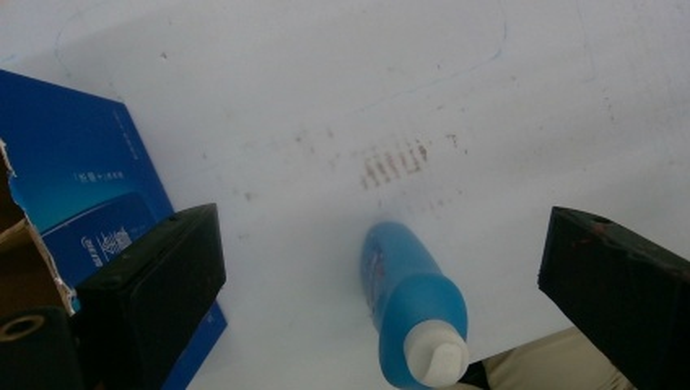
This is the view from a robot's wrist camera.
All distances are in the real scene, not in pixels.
range the spot at pixel x=371, y=77 to the spot at pixel x=171, y=127	199mm
the spot at pixel x=477, y=160 depth value	361mm
range the spot at pixel x=477, y=160 to the spot at pixel x=365, y=228	135mm
farther one between the spot at pixel x=104, y=127 and the spot at pixel x=209, y=54	the spot at pixel x=209, y=54
the spot at pixel x=365, y=228 depth	363mm
the spot at pixel x=228, y=350 depth	371mm
sensor-to-spot at pixel x=371, y=77 distance	344mm
the spot at pixel x=171, y=127 distance to camera	338mm
